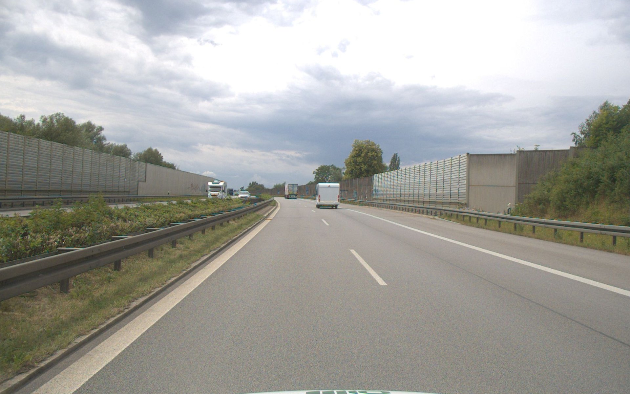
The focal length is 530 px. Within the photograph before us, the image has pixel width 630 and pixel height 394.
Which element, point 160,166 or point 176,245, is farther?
point 160,166

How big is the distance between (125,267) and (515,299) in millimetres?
6530

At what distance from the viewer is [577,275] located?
10644 mm

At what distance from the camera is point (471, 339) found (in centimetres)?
585

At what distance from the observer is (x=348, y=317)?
6.78 m

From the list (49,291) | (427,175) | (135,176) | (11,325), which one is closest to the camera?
(11,325)

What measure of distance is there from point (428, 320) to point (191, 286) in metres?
4.13

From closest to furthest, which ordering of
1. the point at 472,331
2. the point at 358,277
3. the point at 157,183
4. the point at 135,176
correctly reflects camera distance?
the point at 472,331, the point at 358,277, the point at 135,176, the point at 157,183

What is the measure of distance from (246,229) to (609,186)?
17.1 metres

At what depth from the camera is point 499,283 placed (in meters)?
9.57

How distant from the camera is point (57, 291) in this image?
699 cm

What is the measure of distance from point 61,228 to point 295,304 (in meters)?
3.82

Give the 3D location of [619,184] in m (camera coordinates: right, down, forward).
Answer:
(13.56, -0.42, 23.98)

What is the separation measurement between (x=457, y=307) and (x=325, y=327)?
2.26 meters

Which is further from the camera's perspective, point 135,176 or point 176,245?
point 135,176

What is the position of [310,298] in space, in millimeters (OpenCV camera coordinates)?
(-149, 1506, 7970)

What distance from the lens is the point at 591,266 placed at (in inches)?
482

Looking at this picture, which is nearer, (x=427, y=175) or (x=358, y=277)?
(x=358, y=277)

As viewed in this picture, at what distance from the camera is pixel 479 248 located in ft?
53.8

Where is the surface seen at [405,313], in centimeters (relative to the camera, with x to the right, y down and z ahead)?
(114, 152, 706)

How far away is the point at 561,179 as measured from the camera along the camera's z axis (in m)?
29.4

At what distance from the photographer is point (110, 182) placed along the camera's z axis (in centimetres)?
5259

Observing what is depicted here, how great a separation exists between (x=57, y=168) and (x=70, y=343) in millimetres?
39824
